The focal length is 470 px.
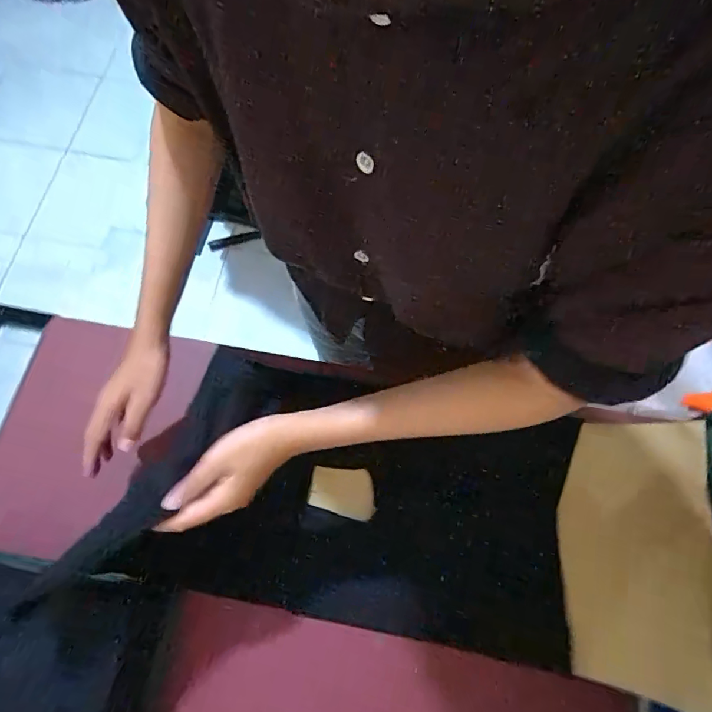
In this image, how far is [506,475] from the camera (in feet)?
1.881

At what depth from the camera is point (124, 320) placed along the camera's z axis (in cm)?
180.0

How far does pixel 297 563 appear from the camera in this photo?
1.809 feet

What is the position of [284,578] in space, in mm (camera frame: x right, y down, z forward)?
(-82, 257, 544)

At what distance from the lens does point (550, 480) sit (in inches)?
21.99

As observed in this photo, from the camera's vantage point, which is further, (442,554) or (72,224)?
(72,224)

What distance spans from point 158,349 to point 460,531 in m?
0.395

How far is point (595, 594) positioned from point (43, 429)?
68.1cm

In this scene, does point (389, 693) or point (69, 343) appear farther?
point (69, 343)

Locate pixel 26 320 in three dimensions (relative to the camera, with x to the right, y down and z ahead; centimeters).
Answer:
(-108.1, -11.7, 155.3)

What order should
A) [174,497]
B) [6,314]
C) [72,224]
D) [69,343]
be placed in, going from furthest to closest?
[72,224]
[6,314]
[69,343]
[174,497]

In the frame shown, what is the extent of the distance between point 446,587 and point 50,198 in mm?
1890

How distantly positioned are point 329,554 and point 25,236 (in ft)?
5.565

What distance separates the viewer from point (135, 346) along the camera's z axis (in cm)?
45.1

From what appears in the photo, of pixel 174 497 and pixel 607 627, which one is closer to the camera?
pixel 174 497

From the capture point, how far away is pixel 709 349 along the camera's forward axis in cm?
54.9

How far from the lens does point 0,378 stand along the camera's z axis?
4.816ft

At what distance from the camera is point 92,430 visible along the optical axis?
0.455 metres

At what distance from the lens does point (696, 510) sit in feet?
1.513

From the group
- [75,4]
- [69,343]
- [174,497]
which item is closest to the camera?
[174,497]

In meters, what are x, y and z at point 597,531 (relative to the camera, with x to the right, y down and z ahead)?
(0.277, 0.201, 0.539)

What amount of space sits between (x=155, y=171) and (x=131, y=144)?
1849 millimetres

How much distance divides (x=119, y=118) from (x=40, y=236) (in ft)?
2.058
